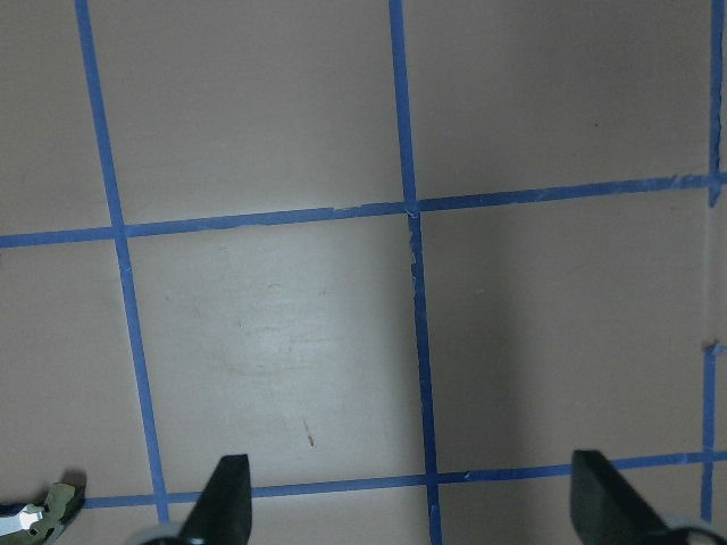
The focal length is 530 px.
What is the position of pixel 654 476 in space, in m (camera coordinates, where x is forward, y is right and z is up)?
(0.460, 0.253, -0.177)

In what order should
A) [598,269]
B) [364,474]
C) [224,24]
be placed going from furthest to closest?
1. [364,474]
2. [598,269]
3. [224,24]

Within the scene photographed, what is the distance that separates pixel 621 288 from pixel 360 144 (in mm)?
244

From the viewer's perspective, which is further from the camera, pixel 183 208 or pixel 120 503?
pixel 120 503

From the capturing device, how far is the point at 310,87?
41.0cm

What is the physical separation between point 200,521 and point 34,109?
1.371ft

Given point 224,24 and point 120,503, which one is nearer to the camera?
point 224,24

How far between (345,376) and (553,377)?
176mm

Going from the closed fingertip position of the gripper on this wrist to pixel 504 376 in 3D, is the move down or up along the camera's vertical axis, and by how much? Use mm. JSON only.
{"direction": "down", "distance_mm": 29}

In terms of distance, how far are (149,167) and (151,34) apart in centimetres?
10.1

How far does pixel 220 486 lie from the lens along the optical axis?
126 millimetres

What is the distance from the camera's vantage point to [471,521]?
18.46 inches

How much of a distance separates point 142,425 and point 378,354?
0.21 m

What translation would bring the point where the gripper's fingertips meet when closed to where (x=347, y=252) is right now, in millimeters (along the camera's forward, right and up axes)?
(270, -28, 75)

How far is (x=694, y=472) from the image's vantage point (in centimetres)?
45.9

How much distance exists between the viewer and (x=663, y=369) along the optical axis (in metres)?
0.45

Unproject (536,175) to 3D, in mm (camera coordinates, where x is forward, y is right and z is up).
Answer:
(420, 136, 79)

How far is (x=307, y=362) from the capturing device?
0.45 metres

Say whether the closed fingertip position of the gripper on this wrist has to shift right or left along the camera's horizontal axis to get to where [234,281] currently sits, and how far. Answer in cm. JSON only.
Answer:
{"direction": "left", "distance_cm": 12.1}

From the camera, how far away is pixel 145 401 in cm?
45.2

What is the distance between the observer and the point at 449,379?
1.469ft

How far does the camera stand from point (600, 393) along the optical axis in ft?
1.47

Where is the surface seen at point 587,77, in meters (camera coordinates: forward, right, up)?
(0.407, 0.171, 0.153)

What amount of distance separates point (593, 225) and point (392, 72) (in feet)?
0.66

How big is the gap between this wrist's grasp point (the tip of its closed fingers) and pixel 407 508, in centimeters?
34.2

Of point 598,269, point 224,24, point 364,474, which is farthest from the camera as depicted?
point 364,474

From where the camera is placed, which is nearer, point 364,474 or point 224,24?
point 224,24
